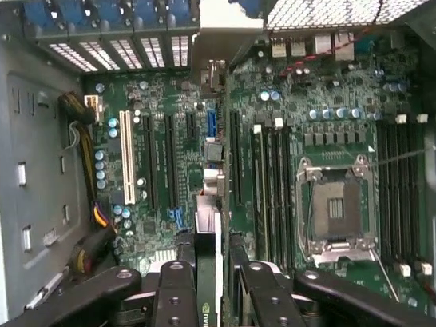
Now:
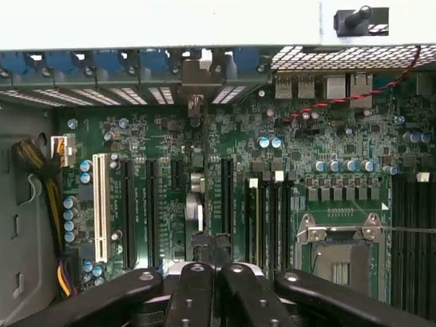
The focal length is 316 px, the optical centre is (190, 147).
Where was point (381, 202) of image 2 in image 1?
[367, 145]
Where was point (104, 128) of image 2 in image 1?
[127, 90]
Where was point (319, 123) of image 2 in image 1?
[310, 79]
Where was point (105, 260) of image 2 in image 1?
[133, 202]
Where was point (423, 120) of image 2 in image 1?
[400, 73]
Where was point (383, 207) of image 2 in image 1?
[370, 149]
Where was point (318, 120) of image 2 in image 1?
[309, 76]
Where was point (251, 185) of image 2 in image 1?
[255, 131]
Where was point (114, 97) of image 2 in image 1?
[139, 56]
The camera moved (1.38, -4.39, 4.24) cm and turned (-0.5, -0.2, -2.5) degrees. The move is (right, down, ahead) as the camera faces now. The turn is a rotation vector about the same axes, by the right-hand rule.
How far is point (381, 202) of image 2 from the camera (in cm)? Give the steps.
In image 1: (367, 145)
Lens distortion: small
Corrected for the turn = (367, 145) rotated by (0.5, 0.2, 2.5) degrees = (368, 150)
Disparity in y = 150 - 202 = -52 px
Pixels from centre = 150 - 147 = 3 px
Depth = (focal length · move down - pixels from centre · move ahead) / disparity = (316 · (-4.39) - 3 · 4.24) / (-52) = (-1387.24 - 12.72) / (-52) = -1399.96 / (-52) = 26.9 cm
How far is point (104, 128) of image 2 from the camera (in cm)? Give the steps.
In image 1: (127, 90)
Lens distortion: small
Corrected for the turn = (127, 90) rotated by (0.5, 0.2, 2.5) degrees = (131, 85)
Disparity in y = 85 - 128 = -43 px
Pixels from centre = 85 - 147 = -62 px
Depth = (focal length · move down - pixels from centre · move ahead) / disparity = (316 · (-4.39) - (-62) · 4.24) / (-43) = (-1387.24 - (-262.88)) / (-43) = -1124.36 / (-43) = 26.1 cm
